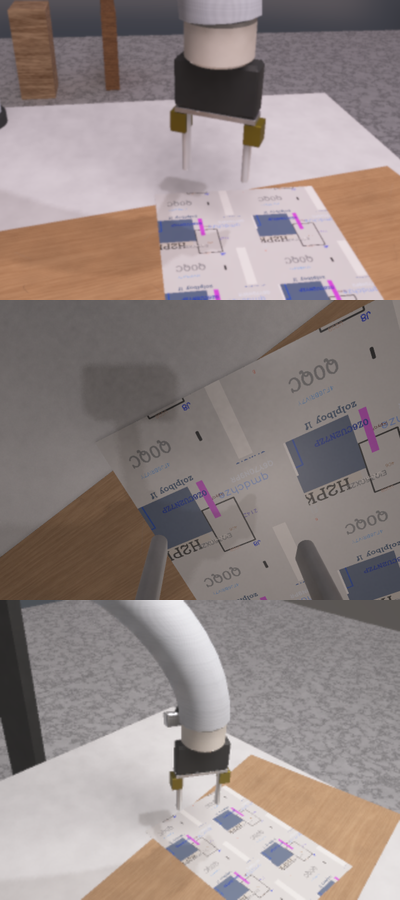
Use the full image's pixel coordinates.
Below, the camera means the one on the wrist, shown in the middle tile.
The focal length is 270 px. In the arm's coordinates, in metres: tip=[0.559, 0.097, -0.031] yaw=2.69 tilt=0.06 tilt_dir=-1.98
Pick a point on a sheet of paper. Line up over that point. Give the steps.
Sheet of paper: at (280, 467)
Going straight down, the gripper lands at: (223, 485)
Offset right in the image ≈ 0.038 m
Offset up in the image ≈ 0.015 m
Image right, in the arm's axes = (cos(yaw), sin(yaw)) = (cos(2.69), sin(2.69)) = (-0.900, 0.436)
Image up, in the arm's axes = (-sin(yaw), cos(yaw)) = (-0.436, -0.900)
Move = offset right × image right + offset up × image up = 0.038 × (-0.900, 0.436) + 0.015 × (-0.436, -0.900) = (-0.041, 0.003) m
New position = tip + move = (0.559, 0.097) + (-0.041, 0.003) = (0.518, 0.100) m
Distance to move = √((-0.041)² + 0.003²) = 0.041 m
Lined up before moving (within 0.02 m)? 0.041 ≥ 0.02, so no
